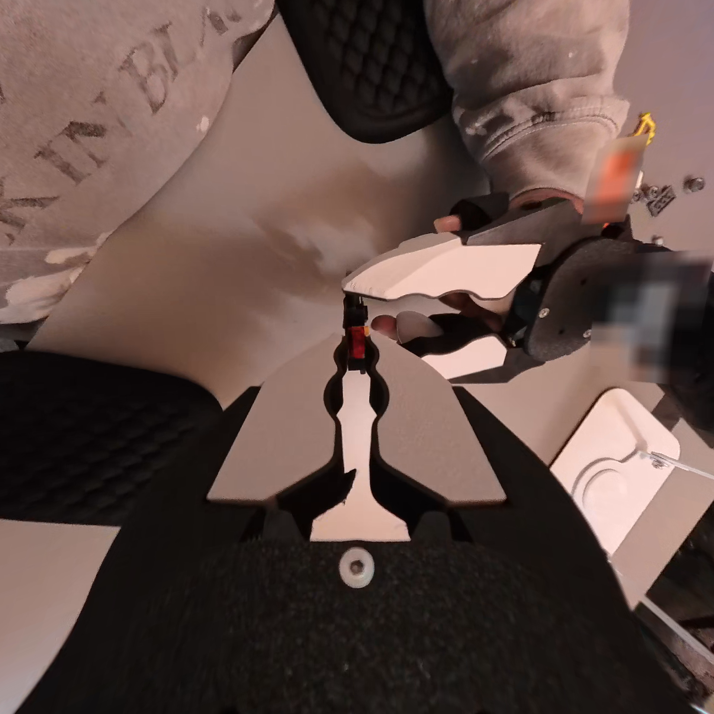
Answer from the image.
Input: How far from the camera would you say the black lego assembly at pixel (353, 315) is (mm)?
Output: Approx. 141 mm
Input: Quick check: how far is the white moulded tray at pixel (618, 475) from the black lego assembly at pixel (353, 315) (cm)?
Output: Approx. 41.4 cm
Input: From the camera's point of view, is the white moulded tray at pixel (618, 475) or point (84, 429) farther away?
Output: The white moulded tray at pixel (618, 475)
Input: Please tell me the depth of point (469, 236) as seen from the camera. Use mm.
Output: Approx. 130 mm
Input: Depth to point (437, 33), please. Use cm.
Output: Approx. 21.0 cm
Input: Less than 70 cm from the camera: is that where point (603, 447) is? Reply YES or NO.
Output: YES
